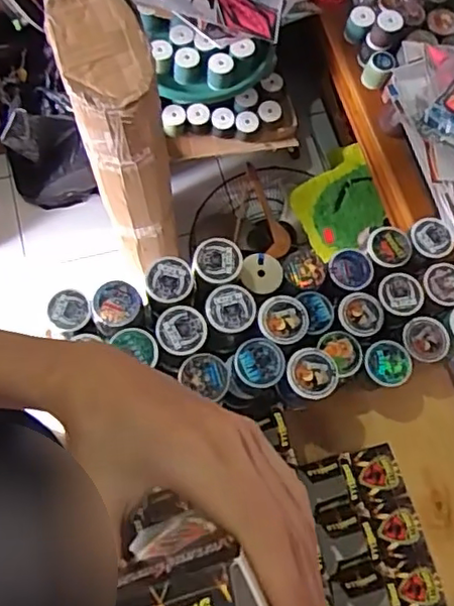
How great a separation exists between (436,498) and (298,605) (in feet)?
2.131

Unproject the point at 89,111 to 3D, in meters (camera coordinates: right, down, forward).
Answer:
(-0.210, -0.293, 0.915)

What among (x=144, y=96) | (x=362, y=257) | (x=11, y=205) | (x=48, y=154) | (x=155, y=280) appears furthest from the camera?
(x=11, y=205)

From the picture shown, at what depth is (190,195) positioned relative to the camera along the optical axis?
177.3 centimetres

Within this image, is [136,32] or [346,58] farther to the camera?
[346,58]

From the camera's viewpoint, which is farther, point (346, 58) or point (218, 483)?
point (346, 58)

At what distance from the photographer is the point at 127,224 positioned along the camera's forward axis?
1226 mm

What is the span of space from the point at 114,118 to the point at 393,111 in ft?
2.274

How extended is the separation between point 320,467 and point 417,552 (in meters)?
0.141

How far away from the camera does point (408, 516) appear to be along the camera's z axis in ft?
2.423

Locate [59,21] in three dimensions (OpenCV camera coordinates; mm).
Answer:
(-267, -448, 946)

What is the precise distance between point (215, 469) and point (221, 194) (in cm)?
156.6

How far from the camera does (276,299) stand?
2.257 feet

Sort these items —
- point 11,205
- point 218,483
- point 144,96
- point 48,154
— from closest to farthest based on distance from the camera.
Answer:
point 218,483
point 144,96
point 48,154
point 11,205

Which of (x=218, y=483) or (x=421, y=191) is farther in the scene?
(x=421, y=191)

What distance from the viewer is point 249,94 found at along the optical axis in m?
1.497

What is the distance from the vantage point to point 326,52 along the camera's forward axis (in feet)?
4.866

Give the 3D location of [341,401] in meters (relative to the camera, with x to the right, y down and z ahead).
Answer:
(0.154, 0.133, 0.856)

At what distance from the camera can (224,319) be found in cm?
67.9

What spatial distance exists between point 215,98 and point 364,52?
358 mm

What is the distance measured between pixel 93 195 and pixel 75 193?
0.187 feet

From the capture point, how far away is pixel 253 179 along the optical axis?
175.9 cm

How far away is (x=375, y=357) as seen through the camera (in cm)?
74.6
